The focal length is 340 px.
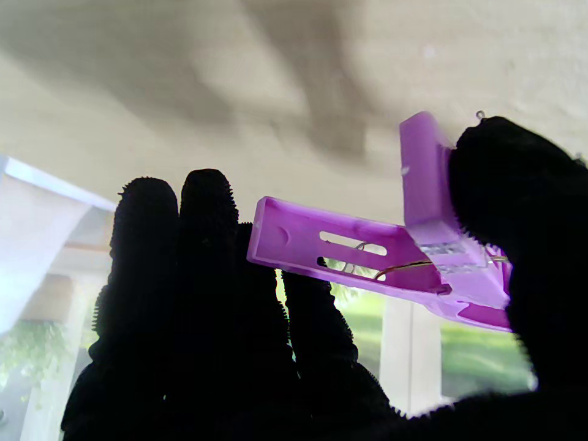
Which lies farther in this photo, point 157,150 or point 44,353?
point 44,353

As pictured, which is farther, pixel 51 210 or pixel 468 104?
pixel 51 210

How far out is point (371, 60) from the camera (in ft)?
0.447

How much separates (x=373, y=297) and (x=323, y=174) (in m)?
0.356

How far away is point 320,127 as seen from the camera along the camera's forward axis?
19.4 centimetres

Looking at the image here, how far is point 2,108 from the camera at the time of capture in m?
0.222

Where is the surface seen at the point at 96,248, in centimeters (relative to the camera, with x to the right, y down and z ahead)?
(-35.9, 5.0, 59.0)

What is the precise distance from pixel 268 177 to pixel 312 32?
0.168 meters

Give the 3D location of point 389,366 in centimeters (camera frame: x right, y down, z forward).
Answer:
(14.8, 22.8, 52.7)

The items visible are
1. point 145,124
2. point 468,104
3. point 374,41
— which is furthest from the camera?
point 145,124

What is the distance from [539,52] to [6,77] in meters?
0.260

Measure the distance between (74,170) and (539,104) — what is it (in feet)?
1.295

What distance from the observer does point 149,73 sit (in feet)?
0.539

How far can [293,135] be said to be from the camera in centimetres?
20.9

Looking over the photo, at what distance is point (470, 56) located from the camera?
12.8 centimetres

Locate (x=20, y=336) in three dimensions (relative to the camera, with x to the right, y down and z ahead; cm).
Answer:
(-43.9, 18.6, 51.2)

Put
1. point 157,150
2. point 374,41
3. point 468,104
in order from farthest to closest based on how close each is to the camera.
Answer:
point 157,150 > point 468,104 > point 374,41

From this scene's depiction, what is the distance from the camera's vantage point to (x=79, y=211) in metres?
0.573

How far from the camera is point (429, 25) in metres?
0.117

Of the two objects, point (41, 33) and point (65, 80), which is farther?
point (65, 80)

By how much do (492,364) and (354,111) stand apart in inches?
19.92

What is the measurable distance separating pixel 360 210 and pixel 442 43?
228 mm

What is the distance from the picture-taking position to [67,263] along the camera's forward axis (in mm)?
561
